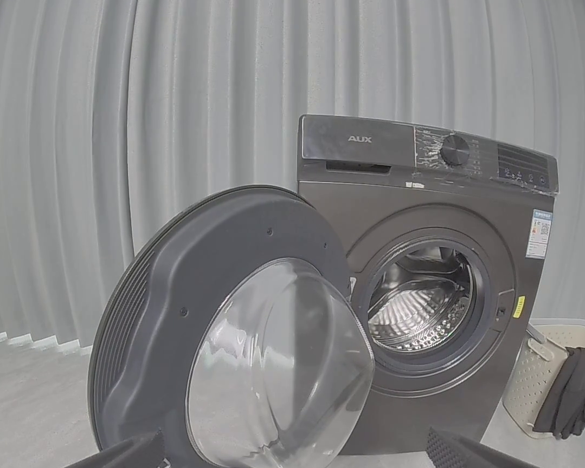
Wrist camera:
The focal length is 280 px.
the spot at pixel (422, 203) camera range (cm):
52
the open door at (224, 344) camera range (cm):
25
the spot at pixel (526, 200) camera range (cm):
51
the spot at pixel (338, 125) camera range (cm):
51
